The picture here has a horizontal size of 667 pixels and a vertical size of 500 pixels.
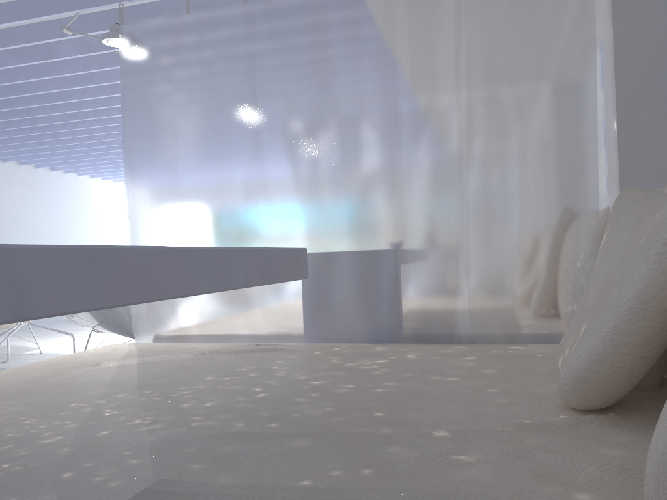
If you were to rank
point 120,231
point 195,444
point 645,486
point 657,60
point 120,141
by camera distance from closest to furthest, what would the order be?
point 645,486 < point 195,444 < point 657,60 < point 120,141 < point 120,231

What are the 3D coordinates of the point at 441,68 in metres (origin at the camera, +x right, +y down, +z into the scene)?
(0.42, -0.71, 2.26)

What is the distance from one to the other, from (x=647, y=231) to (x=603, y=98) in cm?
250

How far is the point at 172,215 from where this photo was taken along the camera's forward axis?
8.41ft

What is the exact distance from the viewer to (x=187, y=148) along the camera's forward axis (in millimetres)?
2537

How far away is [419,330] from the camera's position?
7.50ft

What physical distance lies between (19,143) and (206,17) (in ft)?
23.1

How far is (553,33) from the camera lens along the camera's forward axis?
7.01 feet

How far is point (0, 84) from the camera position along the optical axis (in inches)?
212

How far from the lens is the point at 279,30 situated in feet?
7.88

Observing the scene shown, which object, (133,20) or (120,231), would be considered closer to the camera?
(133,20)

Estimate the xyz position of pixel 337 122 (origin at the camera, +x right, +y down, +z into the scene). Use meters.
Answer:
(0.02, -0.52, 2.36)

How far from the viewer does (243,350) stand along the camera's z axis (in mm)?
1981

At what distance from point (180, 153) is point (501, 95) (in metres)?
1.38

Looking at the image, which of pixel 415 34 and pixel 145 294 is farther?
pixel 415 34

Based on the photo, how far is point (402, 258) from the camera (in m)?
2.31

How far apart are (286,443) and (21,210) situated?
1004cm

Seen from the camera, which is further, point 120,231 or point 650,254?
point 120,231

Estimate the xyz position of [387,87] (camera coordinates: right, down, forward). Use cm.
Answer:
(22, -64, 229)

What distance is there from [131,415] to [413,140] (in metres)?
1.49

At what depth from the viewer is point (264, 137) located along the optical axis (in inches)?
96.3

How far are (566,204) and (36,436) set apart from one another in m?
1.82

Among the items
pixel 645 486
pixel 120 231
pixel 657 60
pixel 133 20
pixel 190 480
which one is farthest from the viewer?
pixel 120 231
